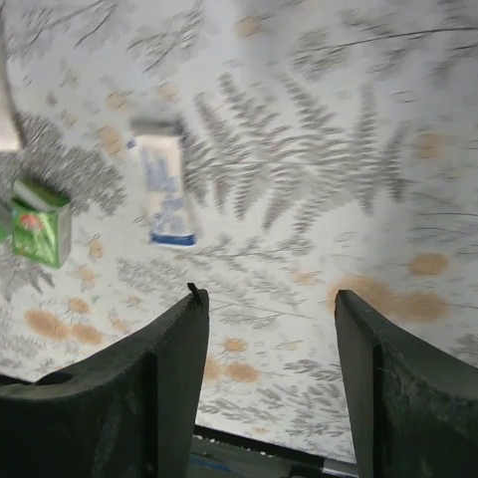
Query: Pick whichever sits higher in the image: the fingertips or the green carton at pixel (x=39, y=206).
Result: the green carton at pixel (x=39, y=206)
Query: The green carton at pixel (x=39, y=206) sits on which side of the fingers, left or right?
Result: left
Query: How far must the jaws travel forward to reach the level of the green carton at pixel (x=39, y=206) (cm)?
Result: 11.6
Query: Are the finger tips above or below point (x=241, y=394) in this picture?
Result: above
